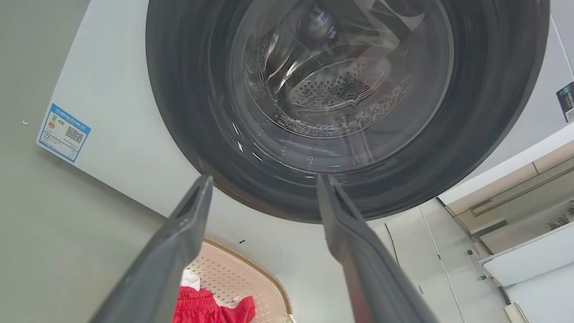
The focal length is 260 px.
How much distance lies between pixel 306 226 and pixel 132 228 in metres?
0.358

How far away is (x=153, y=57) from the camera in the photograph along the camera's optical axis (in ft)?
1.045

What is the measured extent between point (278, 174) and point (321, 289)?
1.869ft

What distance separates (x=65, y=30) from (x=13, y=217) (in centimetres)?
55.7

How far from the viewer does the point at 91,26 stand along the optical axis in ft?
1.032

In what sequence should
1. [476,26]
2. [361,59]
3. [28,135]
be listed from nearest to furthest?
1. [476,26]
2. [361,59]
3. [28,135]

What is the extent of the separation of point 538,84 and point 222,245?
0.510 m

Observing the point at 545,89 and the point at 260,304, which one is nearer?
the point at 545,89

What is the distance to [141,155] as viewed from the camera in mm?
441

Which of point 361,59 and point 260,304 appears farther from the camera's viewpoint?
point 260,304

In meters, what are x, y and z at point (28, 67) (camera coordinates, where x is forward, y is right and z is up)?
(0.530, -0.571, 0.211)

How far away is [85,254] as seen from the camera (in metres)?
0.422

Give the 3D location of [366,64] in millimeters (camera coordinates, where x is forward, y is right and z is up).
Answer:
(385, 110, 134)

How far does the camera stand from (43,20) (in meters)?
0.628

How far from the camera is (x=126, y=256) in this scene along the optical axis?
0.467m

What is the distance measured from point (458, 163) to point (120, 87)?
19.85 inches

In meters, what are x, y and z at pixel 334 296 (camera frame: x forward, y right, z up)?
(0.867, 0.158, -0.448)

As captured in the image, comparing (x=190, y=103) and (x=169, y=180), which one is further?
(x=169, y=180)

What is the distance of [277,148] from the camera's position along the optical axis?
427mm

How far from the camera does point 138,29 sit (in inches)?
12.40

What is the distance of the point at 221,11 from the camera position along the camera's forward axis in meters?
0.299

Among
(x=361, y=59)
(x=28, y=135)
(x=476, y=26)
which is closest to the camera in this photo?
(x=476, y=26)

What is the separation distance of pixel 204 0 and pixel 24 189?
44.5 cm
